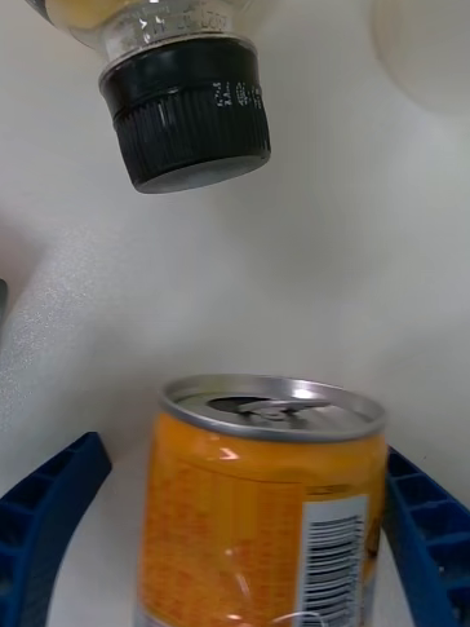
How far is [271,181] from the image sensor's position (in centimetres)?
14.1

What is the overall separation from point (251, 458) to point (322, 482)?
14mm

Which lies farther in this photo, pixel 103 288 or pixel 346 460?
pixel 103 288

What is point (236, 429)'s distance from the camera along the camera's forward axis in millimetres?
97

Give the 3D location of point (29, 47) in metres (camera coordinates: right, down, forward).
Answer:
(-0.054, -0.069, 0.131)

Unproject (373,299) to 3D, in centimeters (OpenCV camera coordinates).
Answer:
(4.0, -0.4, 14.7)

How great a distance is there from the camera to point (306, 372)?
0.15 metres

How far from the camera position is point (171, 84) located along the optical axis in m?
0.09

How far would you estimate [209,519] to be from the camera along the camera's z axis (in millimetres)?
98

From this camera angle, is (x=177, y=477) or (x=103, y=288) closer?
(x=177, y=477)

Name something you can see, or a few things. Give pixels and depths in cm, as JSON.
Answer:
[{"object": "cap", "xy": [186, 115], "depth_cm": 9.3}, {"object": "orange can", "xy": [258, 541], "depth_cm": 9.6}]

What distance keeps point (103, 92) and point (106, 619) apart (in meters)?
0.14

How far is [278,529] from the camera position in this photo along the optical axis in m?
0.10

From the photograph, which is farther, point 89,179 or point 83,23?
point 89,179

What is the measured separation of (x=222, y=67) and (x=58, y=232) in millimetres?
66

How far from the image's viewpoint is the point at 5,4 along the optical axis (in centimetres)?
12.9

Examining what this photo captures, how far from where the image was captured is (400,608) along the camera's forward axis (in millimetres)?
153

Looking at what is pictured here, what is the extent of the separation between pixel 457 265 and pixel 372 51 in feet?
0.22
